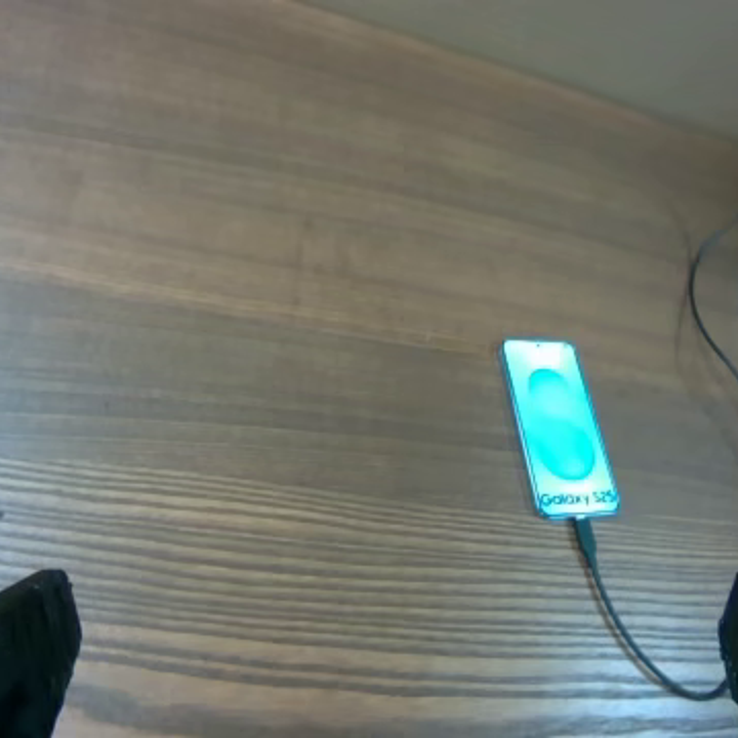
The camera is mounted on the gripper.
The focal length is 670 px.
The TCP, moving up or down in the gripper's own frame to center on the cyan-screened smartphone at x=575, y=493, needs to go 8.7 inches down.
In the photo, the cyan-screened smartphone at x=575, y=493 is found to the right of the gripper.
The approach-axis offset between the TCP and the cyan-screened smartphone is 12.9 inches.
